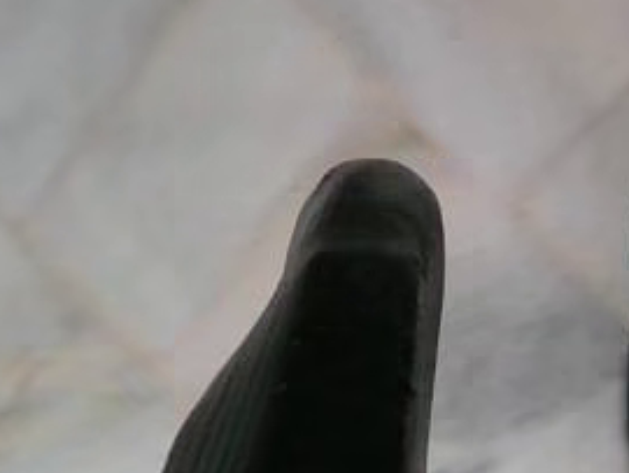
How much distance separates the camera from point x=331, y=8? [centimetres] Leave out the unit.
67.6
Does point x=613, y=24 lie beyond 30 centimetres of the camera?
Yes.
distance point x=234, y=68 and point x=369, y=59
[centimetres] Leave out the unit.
9.7
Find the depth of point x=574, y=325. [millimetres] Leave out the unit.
646
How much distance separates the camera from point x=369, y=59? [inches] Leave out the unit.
26.5
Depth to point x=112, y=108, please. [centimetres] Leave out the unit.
71.2
